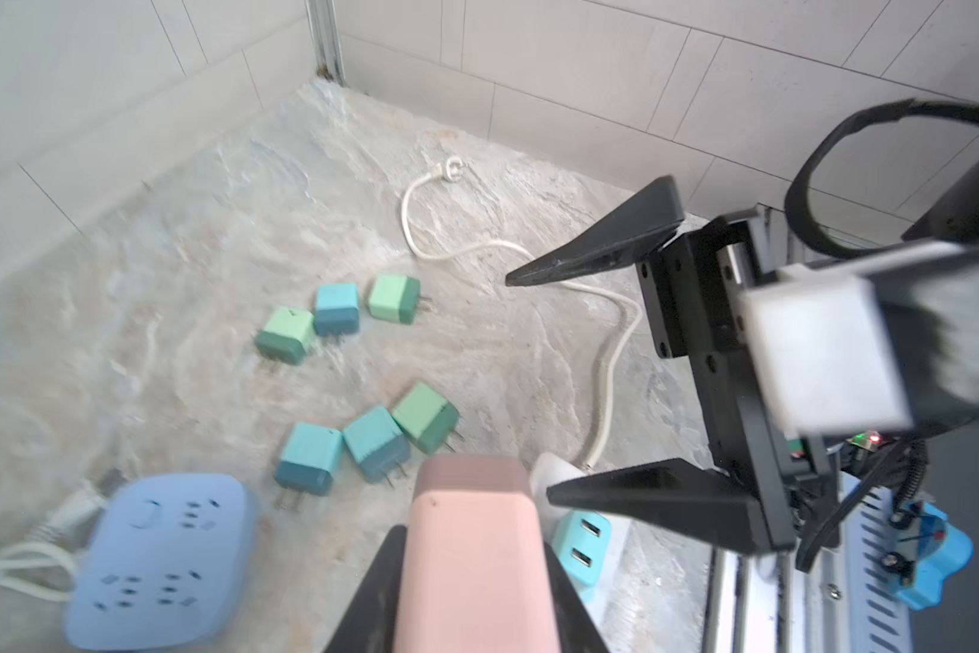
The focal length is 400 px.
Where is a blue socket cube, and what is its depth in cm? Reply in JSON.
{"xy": [161, 556], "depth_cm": 27.1}
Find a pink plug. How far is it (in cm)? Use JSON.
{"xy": [476, 556], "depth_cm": 6.8}
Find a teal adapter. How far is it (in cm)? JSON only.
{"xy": [582, 541], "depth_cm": 25.1}
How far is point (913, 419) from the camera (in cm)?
8.2
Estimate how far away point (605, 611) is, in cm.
29.6
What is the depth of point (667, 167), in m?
0.59
